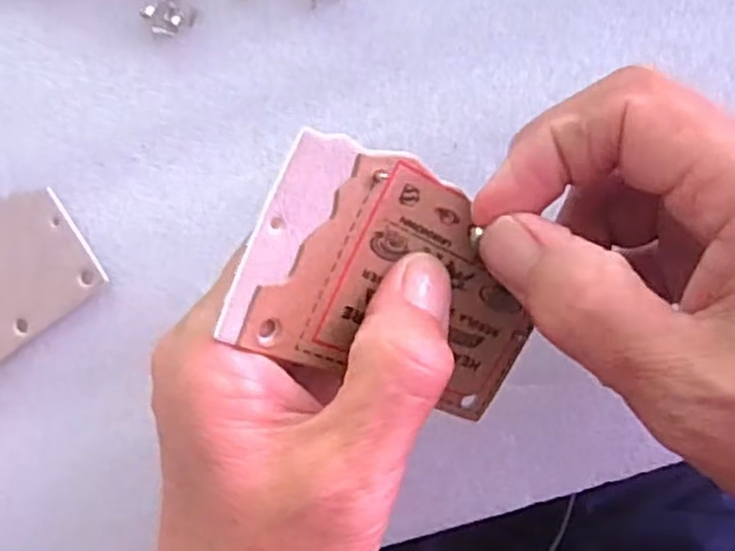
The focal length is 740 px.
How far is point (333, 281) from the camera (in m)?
0.184
